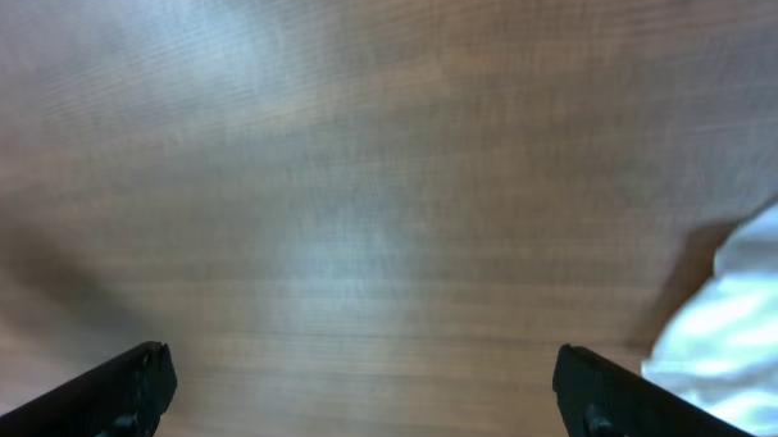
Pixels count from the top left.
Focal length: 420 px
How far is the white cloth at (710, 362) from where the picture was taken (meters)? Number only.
0.177
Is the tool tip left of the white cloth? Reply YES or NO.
YES
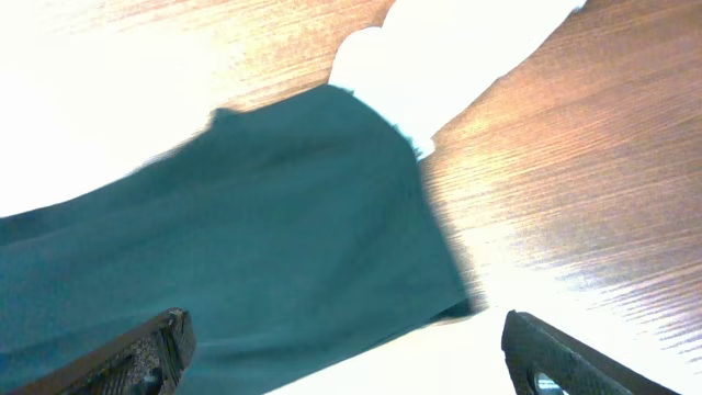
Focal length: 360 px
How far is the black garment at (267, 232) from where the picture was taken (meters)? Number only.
0.336
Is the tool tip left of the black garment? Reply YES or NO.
NO
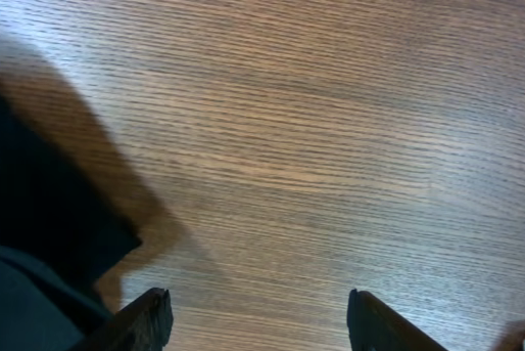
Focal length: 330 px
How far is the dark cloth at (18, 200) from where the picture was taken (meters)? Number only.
0.173
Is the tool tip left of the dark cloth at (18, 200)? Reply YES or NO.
NO
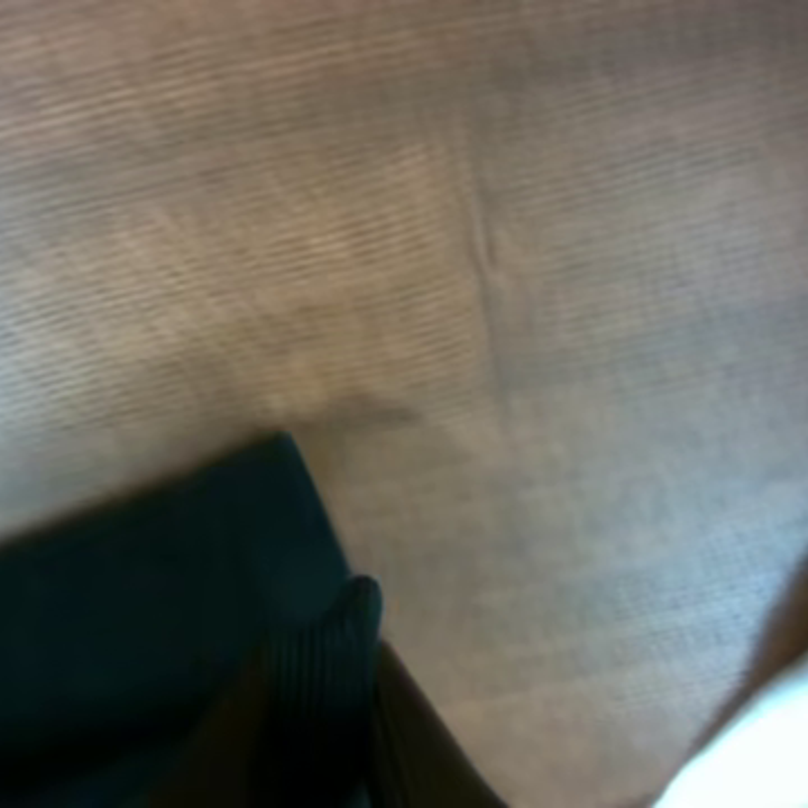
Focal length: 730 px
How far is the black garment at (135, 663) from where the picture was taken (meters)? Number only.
0.166
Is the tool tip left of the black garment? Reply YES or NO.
NO
